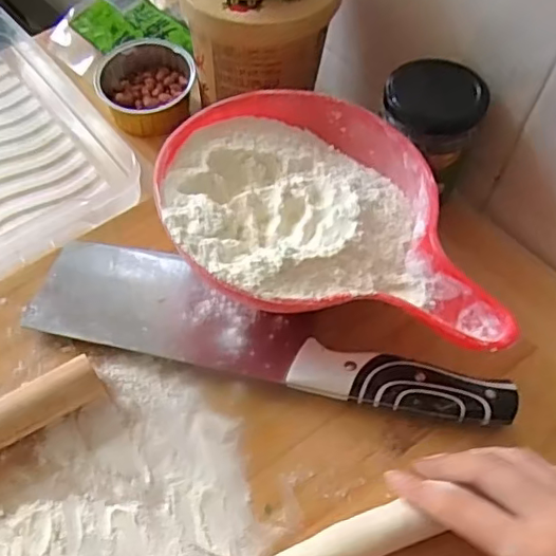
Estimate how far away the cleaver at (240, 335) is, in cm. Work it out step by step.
Opposite edges: (43, 279), (515, 385)
Physical span ~ 30.3 cm
Apparent span = sqrt((515 - 43)**2 + (385 - 279)**2) = 484 px
Focal length ~ 610 px
Depth = focal length * physical span / apparent span = 610 * 30.3 / 484 = 38.2 cm
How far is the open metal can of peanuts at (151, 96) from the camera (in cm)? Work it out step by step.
Opposite edges: (93, 84), (194, 84)
Physical span ~ 8.4 cm
Apparent span = 194 - 93 = 101 px
Depth = focal length * physical span / apparent span = 610 * 8.4 / 101 = 50.7 cm
